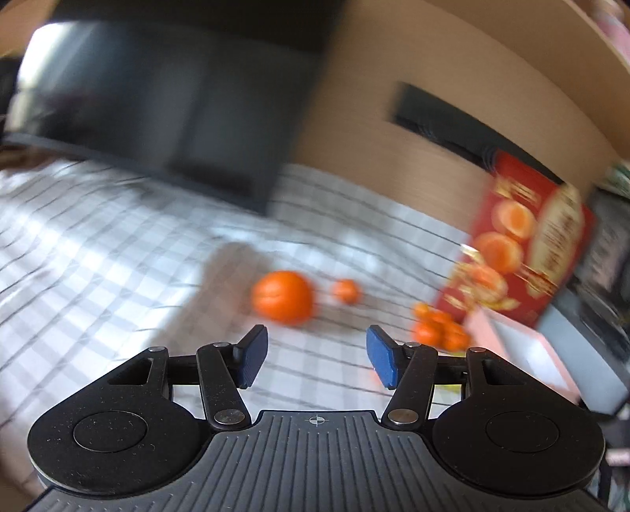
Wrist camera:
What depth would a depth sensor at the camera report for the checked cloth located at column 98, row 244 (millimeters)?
286 mm
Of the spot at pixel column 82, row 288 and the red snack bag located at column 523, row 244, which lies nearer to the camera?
the spot at pixel column 82, row 288
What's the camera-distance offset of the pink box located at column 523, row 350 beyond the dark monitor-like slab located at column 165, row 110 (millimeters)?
125 mm
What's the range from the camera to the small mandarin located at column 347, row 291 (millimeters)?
445 mm
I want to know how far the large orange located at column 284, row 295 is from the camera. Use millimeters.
321 mm
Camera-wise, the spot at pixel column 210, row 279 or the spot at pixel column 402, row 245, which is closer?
the spot at pixel column 210, row 279
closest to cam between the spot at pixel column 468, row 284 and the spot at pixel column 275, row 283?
the spot at pixel column 275, row 283
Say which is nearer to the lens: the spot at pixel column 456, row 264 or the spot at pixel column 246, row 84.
the spot at pixel column 246, row 84
